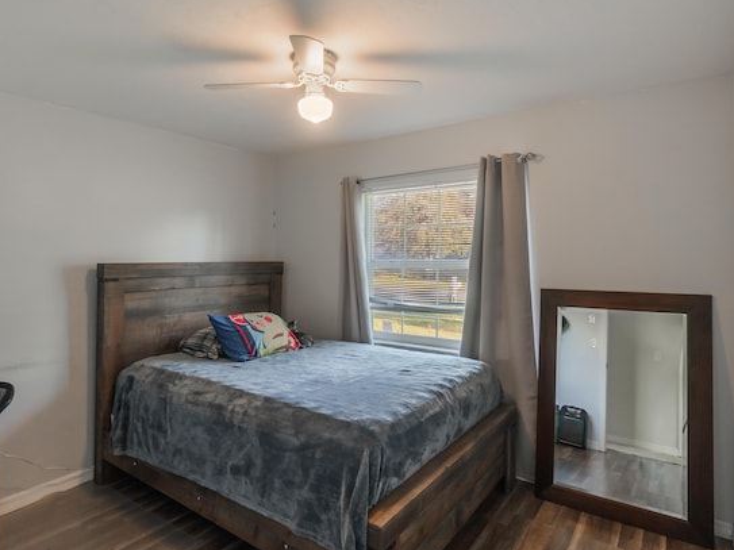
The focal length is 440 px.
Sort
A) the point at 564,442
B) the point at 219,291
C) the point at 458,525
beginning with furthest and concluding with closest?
the point at 219,291 > the point at 564,442 > the point at 458,525

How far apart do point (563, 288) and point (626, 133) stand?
0.95 m

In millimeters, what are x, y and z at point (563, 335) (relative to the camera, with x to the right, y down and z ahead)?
(1188, 371, 2708)

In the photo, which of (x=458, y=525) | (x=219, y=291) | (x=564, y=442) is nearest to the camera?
(x=458, y=525)

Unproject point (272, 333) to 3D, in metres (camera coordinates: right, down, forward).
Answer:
(-0.68, 0.42, 3.16)

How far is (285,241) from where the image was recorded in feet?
13.4

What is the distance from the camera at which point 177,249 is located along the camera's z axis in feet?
10.9

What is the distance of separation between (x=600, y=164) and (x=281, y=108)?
1.96 meters

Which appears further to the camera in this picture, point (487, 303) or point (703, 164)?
point (487, 303)

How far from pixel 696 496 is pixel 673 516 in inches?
6.3

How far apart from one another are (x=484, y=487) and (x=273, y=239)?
8.91 feet

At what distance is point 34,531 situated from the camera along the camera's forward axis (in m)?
2.26

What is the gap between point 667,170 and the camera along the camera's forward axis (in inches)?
96.6

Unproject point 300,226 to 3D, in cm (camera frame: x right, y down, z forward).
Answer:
(-60, -44, 397)

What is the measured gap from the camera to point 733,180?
7.54 ft

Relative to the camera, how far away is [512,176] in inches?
112

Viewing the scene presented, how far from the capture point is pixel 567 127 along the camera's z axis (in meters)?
2.73

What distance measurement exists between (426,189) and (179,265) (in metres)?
1.92

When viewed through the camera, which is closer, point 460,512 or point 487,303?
point 460,512

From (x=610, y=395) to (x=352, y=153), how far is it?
253cm

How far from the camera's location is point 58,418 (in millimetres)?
2677

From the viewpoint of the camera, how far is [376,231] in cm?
364

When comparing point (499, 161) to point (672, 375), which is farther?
point (499, 161)
